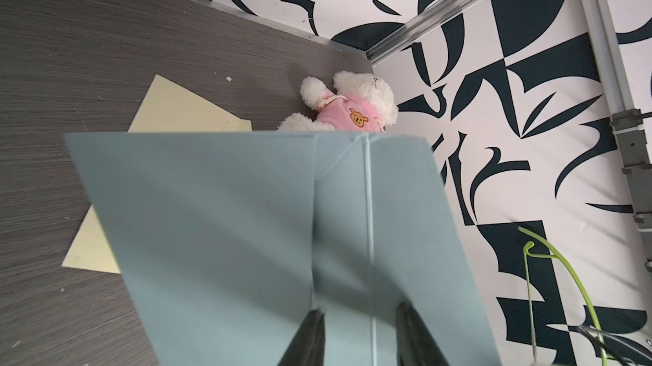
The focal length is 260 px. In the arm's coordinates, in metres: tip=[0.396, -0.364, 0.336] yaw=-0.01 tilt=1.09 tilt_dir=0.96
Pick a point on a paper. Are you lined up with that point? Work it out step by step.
Paper: pixel (174, 110)
Spot straight below the gripper: (357, 323)
Error right in the picture ≈ -0.025 m
Error up in the picture ≈ 0.207 m
Picture right, in the arm's axes = (cos(yaw), sin(yaw)) = (cos(-0.01), sin(-0.01)) = (1.000, -0.010)
Picture up, in the arm's axes = (-sin(yaw), cos(yaw)) = (0.010, 1.000)
Move = error right × picture right + error up × picture up = -0.025 × (1.000, -0.010) + 0.207 × (0.010, 1.000) = (-0.023, 0.207) m
New position = tip + move = (0.396, -0.364) + (-0.023, 0.207) = (0.373, -0.157) m
Length of the move = √((-0.023)² + 0.207²) = 0.208 m
Lined up (within 0.02 m)? 0.208 ≥ 0.02, so no
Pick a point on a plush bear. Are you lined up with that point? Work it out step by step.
Plush bear: pixel (360, 108)
Spot straight below the gripper: (357, 323)
Error right in the picture ≈ 0.237 m
Error up in the picture ≈ 0.296 m
Picture right, in the arm's axes = (cos(yaw), sin(yaw)) = (cos(-0.01), sin(-0.01)) = (1.000, -0.010)
Picture up, in the arm's axes = (-sin(yaw), cos(yaw)) = (0.010, 1.000)
Move = error right × picture right + error up × picture up = 0.237 × (1.000, -0.010) + 0.296 × (0.010, 1.000) = (0.240, 0.294) m
New position = tip + move = (0.396, -0.364) + (0.240, 0.294) = (0.636, -0.070) m
Length of the move = √(0.240² + 0.294²) = 0.380 m
Lined up (within 0.02 m)? 0.380 ≥ 0.02, so no
